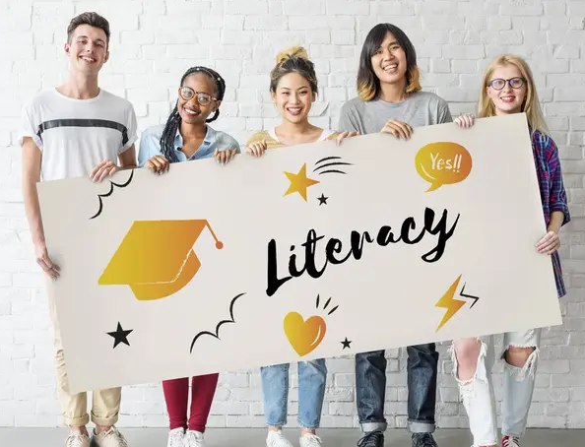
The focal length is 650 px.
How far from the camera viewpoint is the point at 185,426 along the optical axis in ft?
8.04

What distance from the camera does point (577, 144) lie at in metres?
2.82

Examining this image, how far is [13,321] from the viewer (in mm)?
2855

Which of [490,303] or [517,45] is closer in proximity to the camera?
[490,303]

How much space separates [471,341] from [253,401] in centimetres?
112

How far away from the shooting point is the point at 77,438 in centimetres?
236

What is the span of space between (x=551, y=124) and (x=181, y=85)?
1.60 metres

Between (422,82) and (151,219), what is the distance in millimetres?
1370

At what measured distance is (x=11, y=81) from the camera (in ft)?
9.25

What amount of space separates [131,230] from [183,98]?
514mm

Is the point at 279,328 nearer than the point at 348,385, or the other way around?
the point at 279,328

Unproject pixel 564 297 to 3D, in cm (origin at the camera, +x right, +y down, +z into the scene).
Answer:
(119, 33, 285)

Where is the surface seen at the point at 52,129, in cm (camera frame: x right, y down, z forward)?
(-83, -33, 226)

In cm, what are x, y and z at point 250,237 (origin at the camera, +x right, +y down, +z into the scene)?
(-14, 5, 212)

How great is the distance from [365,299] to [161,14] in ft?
5.11

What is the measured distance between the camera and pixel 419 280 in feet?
7.07

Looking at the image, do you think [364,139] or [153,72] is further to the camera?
[153,72]

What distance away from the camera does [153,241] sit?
2.08 metres

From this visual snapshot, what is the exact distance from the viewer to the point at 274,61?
2807 millimetres

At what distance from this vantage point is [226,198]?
6.93ft

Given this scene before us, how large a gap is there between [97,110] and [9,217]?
0.83 metres
